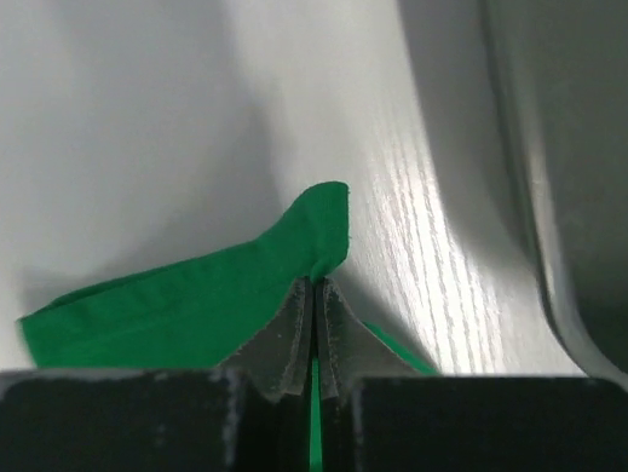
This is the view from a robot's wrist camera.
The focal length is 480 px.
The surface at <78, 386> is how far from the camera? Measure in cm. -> Approx. 3.4 centimeters.
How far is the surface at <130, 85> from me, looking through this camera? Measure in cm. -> Approx. 20.2 centimeters.
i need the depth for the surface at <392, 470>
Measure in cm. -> Approx. 3.0 centimeters.
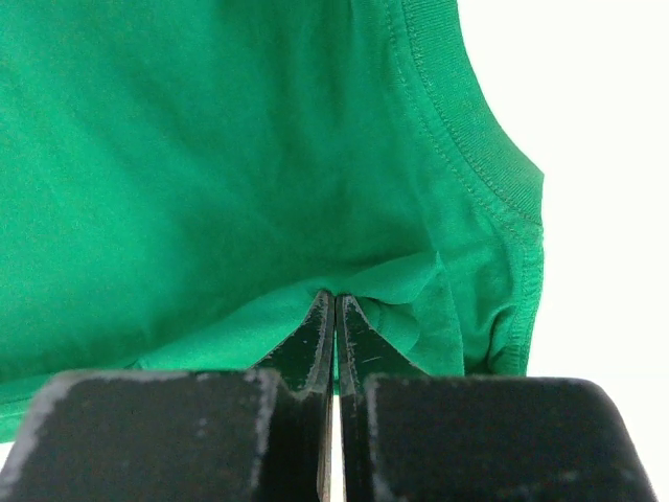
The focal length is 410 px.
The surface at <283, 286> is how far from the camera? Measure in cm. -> Approx. 20.9 centimeters.
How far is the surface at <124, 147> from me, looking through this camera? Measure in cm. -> Approx. 19.7 centimeters.
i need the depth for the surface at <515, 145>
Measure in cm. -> Approx. 16.3 centimeters.
